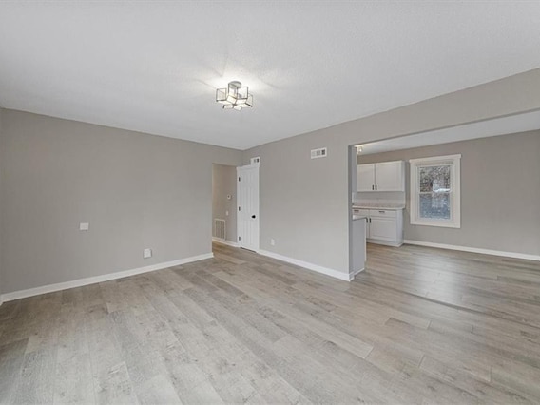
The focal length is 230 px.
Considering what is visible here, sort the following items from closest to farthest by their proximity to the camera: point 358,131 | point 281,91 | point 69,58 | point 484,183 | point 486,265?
point 69,58 < point 281,91 < point 358,131 < point 486,265 < point 484,183

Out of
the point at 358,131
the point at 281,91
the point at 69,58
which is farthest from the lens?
the point at 358,131

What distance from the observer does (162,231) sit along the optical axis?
4305 mm

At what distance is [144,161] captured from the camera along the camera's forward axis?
4065 mm

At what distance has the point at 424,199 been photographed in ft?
20.8

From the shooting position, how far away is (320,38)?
1.75 m

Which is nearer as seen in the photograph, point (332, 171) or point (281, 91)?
point (281, 91)

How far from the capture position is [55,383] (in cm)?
161

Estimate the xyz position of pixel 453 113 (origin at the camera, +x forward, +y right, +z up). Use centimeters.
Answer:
(274, 205, 100)

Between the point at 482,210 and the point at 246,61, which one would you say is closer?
the point at 246,61

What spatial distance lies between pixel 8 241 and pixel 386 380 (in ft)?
14.9

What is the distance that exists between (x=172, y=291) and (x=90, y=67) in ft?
9.24

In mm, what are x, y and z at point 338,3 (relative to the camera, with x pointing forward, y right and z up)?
(1449, 416, 1223)

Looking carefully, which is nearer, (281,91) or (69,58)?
(69,58)

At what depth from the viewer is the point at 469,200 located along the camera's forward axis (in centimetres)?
565

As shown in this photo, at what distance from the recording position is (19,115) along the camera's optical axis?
2951 millimetres

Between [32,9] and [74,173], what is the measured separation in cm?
261

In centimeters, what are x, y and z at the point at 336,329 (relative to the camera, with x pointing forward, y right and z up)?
(242, 67, -131)

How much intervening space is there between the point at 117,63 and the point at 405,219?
6.99 m

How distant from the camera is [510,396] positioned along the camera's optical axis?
1.66m

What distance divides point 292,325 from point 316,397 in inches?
35.0

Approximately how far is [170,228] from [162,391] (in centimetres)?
318

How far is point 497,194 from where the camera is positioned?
529 cm
